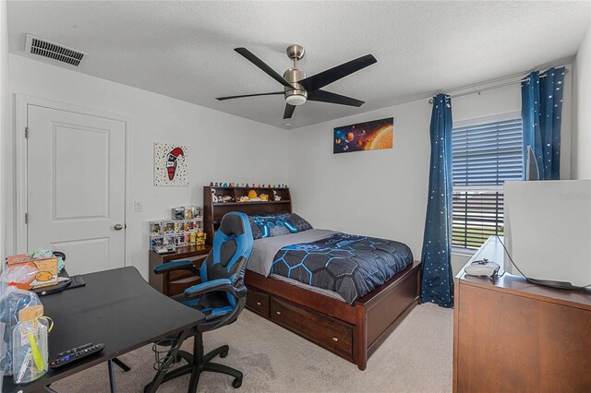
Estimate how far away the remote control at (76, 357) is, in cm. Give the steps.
Edge pixels: (49, 364), (103, 344)
True size parallel to the image plane ~ 20.5 cm
Apparent size = sqrt((103 - 49)**2 + (364 - 344)**2) = 58 px
Focal length ~ 260 px
Depth = focal length * true size / apparent size = 260 * 20.5 / 58 = 91.9 cm
